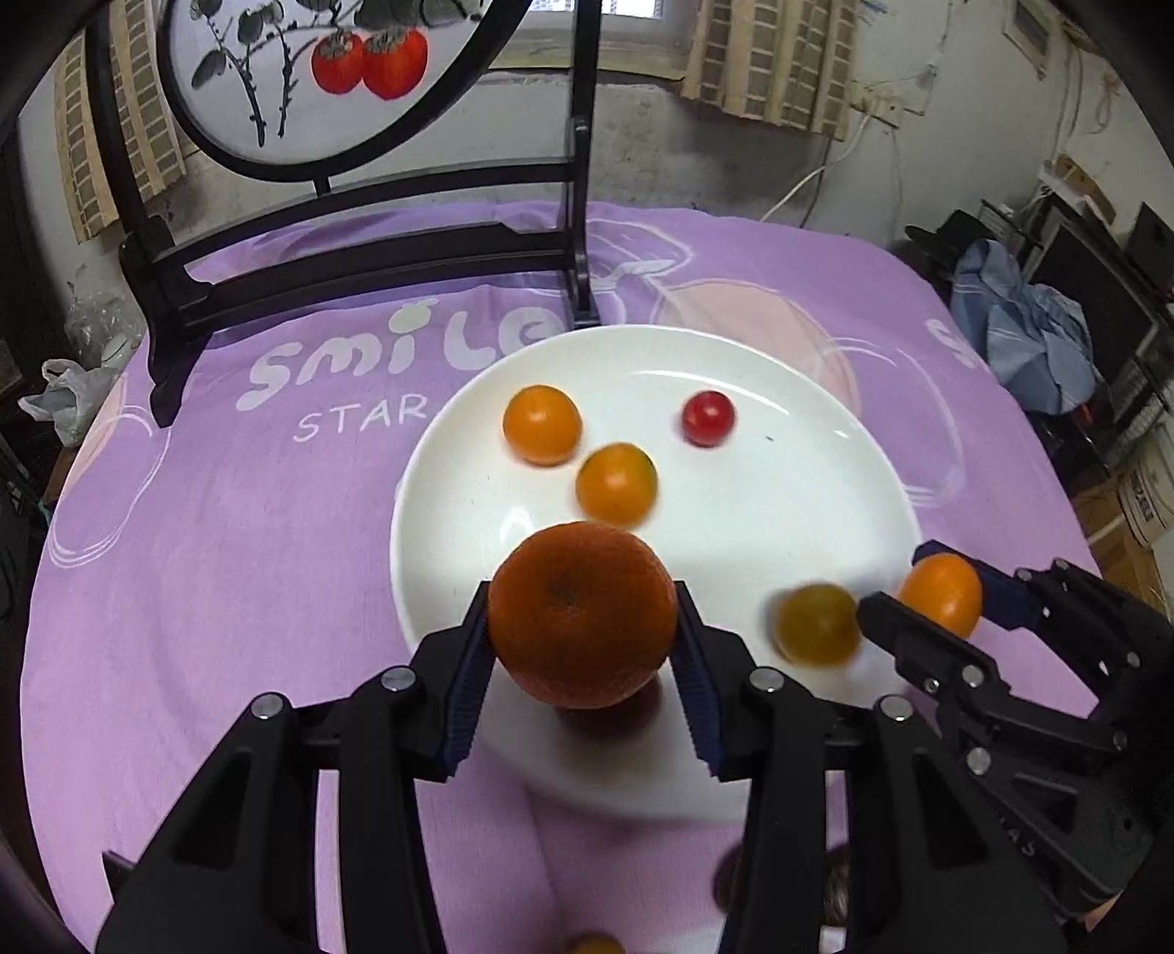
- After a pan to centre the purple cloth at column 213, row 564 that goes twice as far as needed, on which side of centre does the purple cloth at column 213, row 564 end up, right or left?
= right
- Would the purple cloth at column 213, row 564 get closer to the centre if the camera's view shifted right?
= no
